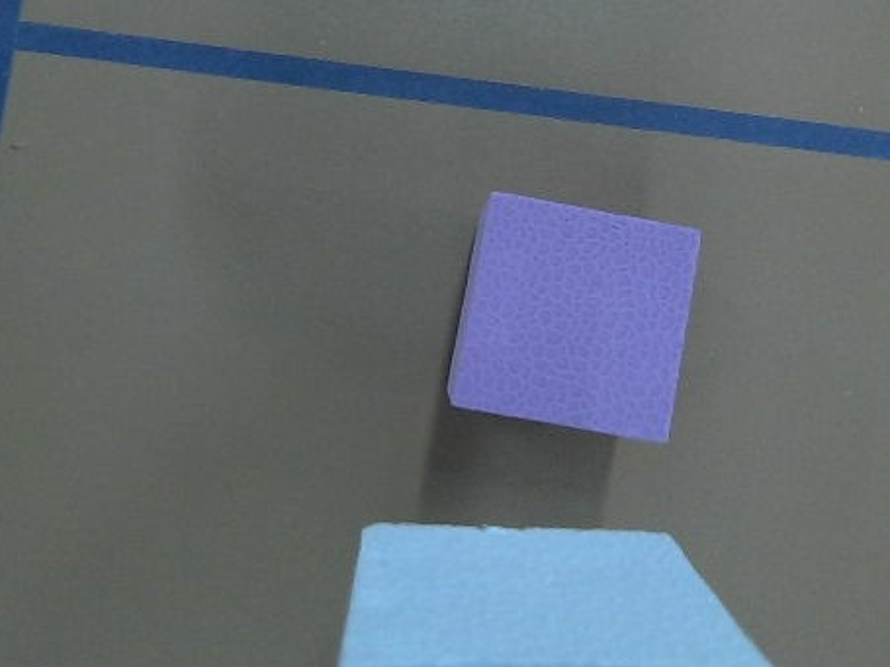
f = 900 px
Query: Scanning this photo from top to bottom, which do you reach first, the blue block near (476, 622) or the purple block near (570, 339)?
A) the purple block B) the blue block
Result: A)
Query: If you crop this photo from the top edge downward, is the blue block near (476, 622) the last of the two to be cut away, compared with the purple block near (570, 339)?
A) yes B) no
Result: A)
